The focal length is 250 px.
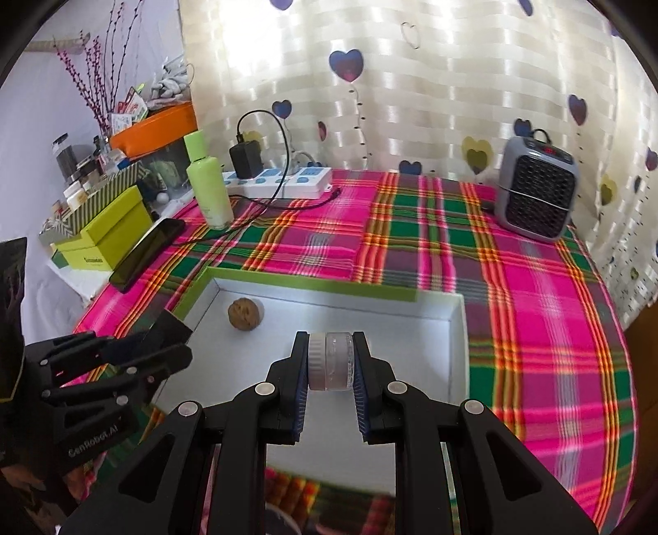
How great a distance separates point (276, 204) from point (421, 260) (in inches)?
9.43

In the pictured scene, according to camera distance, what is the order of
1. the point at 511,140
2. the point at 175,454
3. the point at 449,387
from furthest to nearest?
1. the point at 511,140
2. the point at 449,387
3. the point at 175,454

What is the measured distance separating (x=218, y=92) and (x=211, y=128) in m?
0.089

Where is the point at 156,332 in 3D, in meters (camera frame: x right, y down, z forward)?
(-0.114, 0.038, 0.139)

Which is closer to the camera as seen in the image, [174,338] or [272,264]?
[174,338]

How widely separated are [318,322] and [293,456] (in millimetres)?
114

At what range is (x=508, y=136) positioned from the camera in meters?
0.309

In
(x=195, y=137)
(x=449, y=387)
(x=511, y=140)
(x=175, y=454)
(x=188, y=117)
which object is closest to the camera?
(x=175, y=454)

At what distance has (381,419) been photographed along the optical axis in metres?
0.067

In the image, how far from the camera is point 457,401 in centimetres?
13.3

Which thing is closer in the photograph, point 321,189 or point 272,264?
point 272,264

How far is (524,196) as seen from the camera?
0.752 feet

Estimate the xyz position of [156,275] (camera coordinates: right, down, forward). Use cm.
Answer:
(-23.7, -0.1, 29.4)

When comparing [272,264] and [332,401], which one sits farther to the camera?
[272,264]

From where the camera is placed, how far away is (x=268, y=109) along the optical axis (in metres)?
0.447

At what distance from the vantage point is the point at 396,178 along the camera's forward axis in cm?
40.6

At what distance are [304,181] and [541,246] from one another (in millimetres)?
362

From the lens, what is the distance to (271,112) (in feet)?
1.481

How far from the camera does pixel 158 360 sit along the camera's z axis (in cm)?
12.3

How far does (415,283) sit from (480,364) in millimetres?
100

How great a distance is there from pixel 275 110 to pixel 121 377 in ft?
1.766

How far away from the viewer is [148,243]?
13.38 inches

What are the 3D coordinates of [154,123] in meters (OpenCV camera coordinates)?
(-0.351, -0.310, 0.353)
